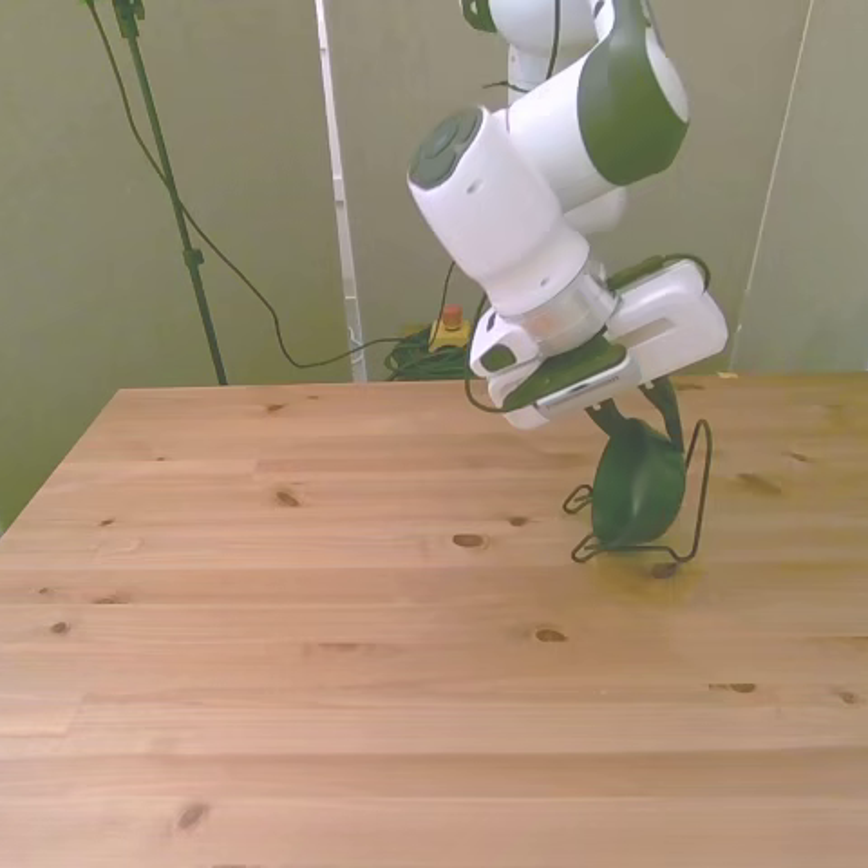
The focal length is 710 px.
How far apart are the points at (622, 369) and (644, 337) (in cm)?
3.4
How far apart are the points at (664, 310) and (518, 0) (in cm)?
33.0
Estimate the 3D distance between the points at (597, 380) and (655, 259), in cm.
11.2
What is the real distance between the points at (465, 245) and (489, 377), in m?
0.129
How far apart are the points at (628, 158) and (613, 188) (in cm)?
4.1
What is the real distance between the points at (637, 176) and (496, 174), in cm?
11.9
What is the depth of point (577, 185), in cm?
53.3
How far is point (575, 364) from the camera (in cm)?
58.9
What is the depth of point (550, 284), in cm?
51.5
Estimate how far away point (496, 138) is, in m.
0.477
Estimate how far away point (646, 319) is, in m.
0.544
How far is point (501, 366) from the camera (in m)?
0.583
